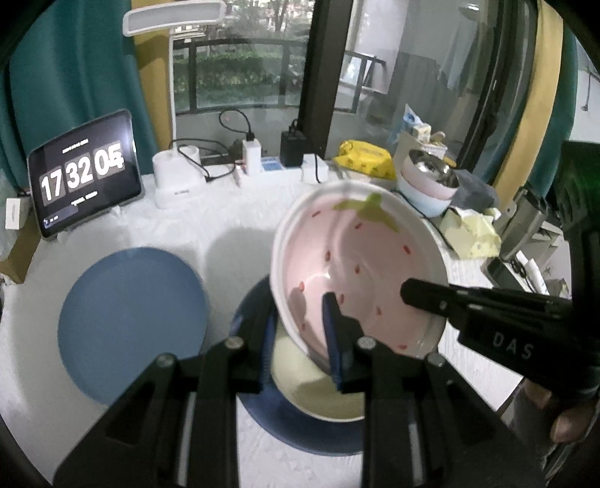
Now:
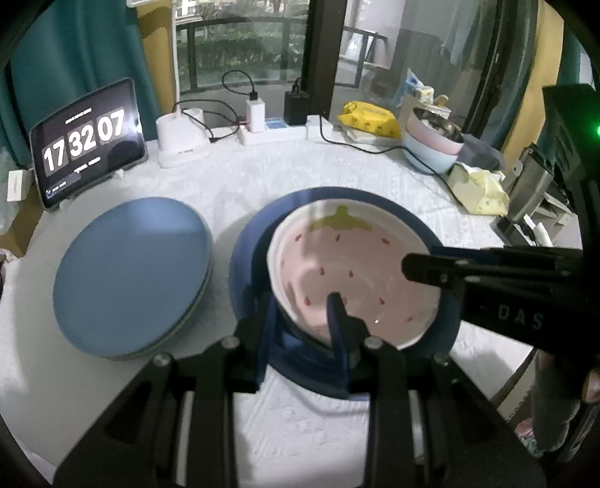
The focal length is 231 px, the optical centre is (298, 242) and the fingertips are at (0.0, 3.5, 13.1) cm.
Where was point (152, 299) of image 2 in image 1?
[155, 347]
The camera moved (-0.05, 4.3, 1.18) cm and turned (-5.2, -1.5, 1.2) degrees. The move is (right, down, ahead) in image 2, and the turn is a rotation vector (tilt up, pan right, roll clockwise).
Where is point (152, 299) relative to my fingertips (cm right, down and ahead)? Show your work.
Match in image 1: (155, 347)
Lens distortion: too large to triangulate
Estimated depth ≈ 19.0 cm
Right of the camera ≈ -14.4 cm
Down from the camera ≈ 5.6 cm
From the fingertips = (right, down, depth) - fingertips = (-14.4, 5.6, 19.0) - (0.0, 3.5, 13.1) = (-14.4, 2.1, 5.9) cm
Would the fingertips close on that exact spot? no
